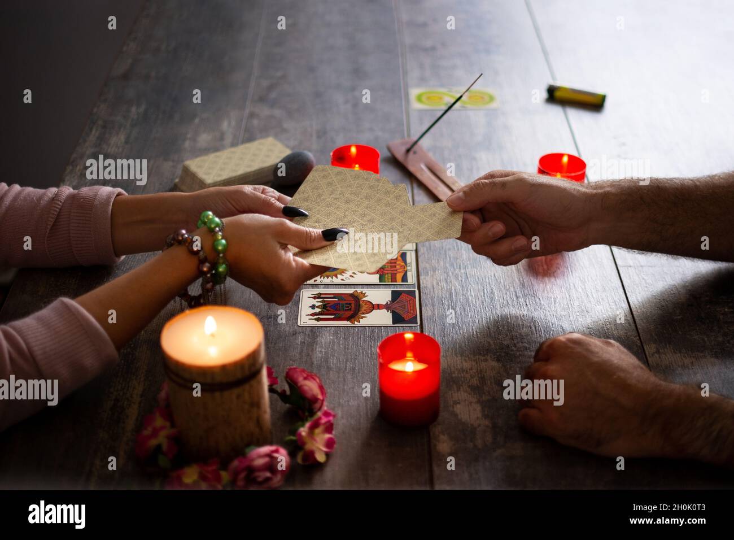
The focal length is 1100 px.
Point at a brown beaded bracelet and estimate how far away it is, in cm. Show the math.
Pixel: (202, 269)
Endpoints: (181, 229), (205, 303)
Apparent size = √((205 − 181)² + (303 − 229)²) = 78 px
Real size ≈ 7.3 cm
Distance from the camera = focal length × real size ÷ apparent size = 1100 × 7.3 ÷ 78 = 102.9 cm
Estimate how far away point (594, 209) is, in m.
1.158
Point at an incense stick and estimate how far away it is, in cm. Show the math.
Pixel: (442, 115)
Endpoints: (405, 152), (483, 73)
Apparent size = √((483 − 405)² + (152 − 73)²) = 111 px
Real size ≈ 13.7 cm
Distance from the camera = focal length × real size ÷ apparent size = 1100 × 13.7 ÷ 111 = 135.8 cm
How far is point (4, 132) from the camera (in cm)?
134.4
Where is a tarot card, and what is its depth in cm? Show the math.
Pixel: (358, 308)
Endpoints: (298, 308), (418, 308)
Apparent size = 418 − 298 = 120 px
Real size ≈ 12.0 cm
Distance from the camera = focal length × real size ÷ apparent size = 1100 × 12.0 ÷ 120 = 110.0 cm
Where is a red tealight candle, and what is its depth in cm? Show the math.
Pixel: (410, 378)
Endpoints: (409, 332), (410, 425)
Apparent size = √((410 − 409)² + (425 − 332)²) = 93 px
Real size ≈ 8.0 cm
Distance from the camera = focal length × real size ÷ apparent size = 1100 × 8.0 ÷ 93 = 94.6 cm
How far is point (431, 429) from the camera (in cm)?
96.0
